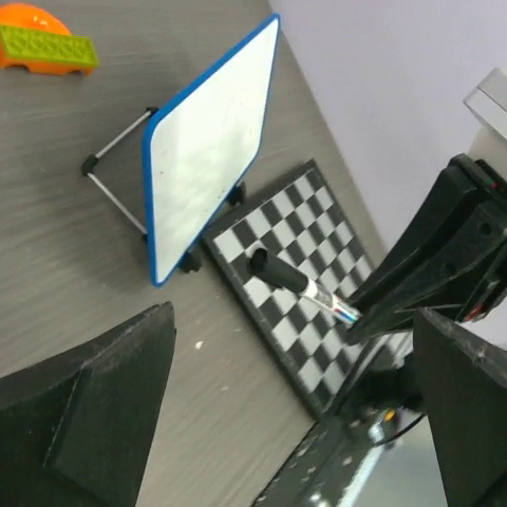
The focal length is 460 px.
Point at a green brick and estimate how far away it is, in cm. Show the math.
Position in the image: (31, 44)
Endpoints: (0, 40), (95, 54)
Apparent size = sqrt((95 - 0)^2 + (54 - 40)^2) = 96 px
Real size: about 9.6 cm
Depth = focal length * real size / apparent size = 460 * 9.6 / 96 = 46.0 cm
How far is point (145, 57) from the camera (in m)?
0.607
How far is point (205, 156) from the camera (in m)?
0.483
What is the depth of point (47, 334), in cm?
42.2
